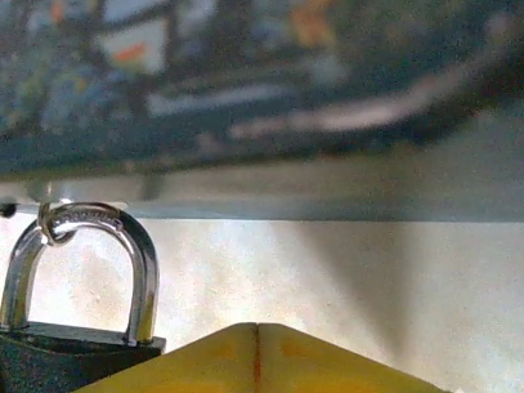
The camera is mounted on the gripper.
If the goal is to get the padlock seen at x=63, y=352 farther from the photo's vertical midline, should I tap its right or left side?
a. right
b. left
a
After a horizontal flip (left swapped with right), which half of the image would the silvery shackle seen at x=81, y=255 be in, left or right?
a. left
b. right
b
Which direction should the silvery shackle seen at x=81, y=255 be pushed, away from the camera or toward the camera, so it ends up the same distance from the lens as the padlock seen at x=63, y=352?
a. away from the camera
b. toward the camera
b
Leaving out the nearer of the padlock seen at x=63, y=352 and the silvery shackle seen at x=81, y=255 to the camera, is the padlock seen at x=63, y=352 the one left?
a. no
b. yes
a
